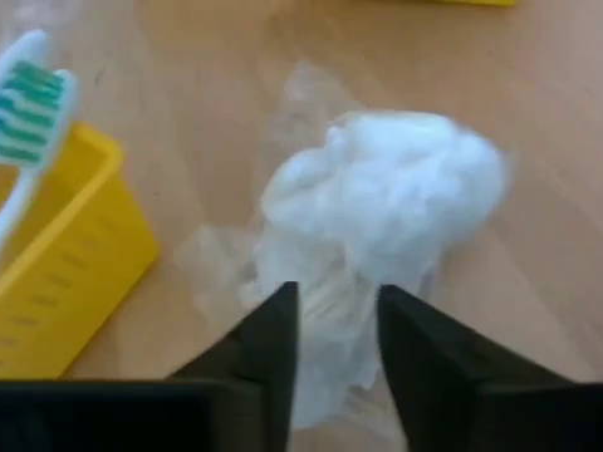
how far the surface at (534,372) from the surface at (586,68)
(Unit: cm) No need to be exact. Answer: 16 centimeters
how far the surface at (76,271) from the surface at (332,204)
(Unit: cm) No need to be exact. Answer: 8 centimeters
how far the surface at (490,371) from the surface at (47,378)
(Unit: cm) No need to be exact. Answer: 15 centimeters
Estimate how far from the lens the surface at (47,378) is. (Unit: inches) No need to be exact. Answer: 6 inches
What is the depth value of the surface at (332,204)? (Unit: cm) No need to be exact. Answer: 12 centimeters
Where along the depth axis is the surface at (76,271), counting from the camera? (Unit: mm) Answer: 120 millimeters
